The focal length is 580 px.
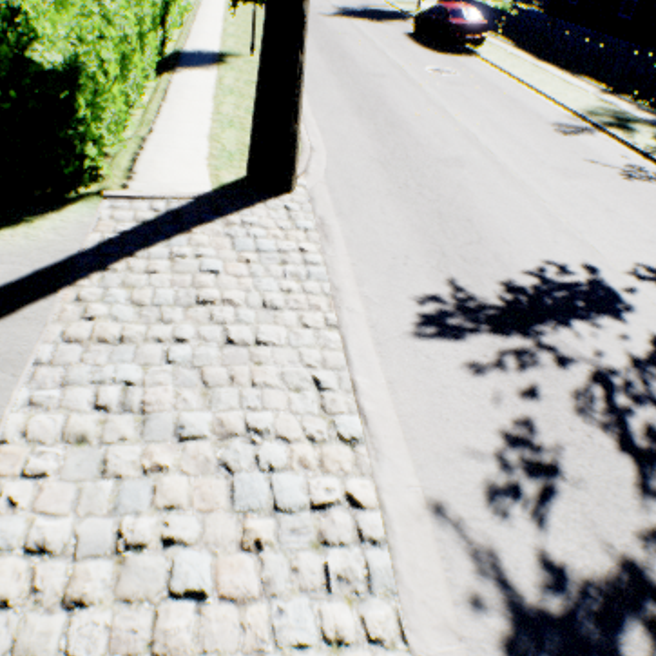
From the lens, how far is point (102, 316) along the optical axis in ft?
20.9

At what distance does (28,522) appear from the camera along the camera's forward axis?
14.0 ft

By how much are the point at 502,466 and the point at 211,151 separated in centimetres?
802

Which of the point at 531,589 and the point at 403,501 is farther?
the point at 403,501

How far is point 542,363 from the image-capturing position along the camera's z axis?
22.8 ft

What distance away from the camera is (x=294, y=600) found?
4.13 m

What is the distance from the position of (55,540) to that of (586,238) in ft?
30.4

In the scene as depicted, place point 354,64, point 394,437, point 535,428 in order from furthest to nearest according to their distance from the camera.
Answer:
1. point 354,64
2. point 535,428
3. point 394,437

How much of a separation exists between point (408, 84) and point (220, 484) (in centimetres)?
1677

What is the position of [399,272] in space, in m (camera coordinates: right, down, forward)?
(0.98, -0.79, 8.16)

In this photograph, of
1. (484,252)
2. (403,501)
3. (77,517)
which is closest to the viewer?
(77,517)

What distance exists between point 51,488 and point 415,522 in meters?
2.92

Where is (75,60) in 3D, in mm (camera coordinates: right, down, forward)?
(-3575, -3782, 7753)

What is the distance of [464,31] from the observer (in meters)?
24.4

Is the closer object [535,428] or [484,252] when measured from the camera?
[535,428]

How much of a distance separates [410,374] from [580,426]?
5.79ft

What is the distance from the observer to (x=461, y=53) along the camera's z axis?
2490 centimetres

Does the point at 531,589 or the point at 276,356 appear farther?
the point at 276,356

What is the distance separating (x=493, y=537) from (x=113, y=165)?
8.30m

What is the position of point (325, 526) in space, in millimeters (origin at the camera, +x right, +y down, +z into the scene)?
(-34, 1536, 4648)

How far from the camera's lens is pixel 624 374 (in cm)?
703

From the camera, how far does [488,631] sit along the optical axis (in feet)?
13.9

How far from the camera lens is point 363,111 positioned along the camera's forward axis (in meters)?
15.0
